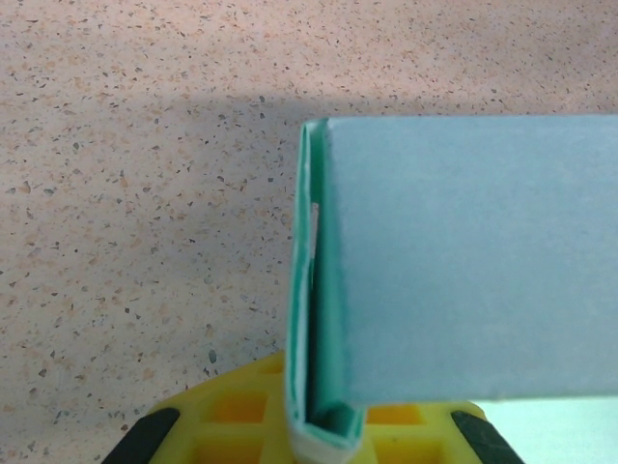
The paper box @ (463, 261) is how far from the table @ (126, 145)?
~7.3 in

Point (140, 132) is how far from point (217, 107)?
~1.7 in

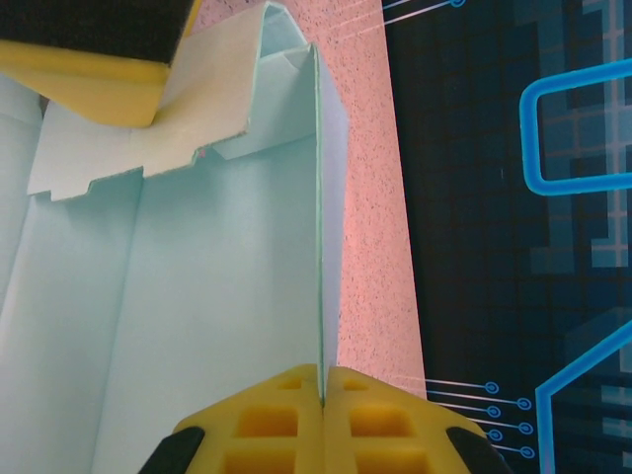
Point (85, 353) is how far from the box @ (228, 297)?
~2.4 in

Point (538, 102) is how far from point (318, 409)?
~19.1 in

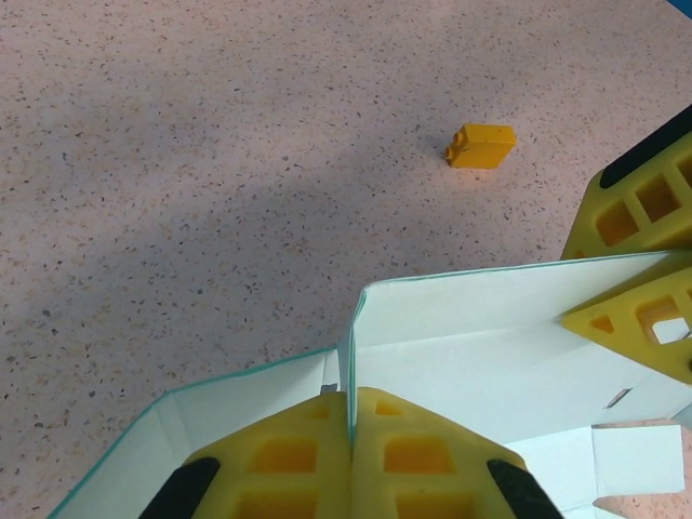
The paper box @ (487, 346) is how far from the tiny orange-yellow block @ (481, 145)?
~8.1 in

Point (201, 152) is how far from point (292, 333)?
~5.4 in

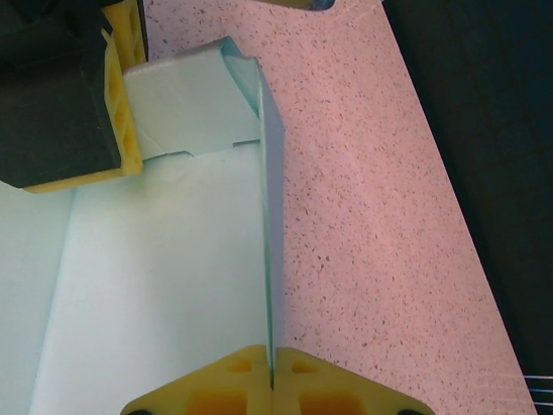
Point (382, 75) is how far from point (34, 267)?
~14.9 in

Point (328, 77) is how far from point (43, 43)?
~11.6 in

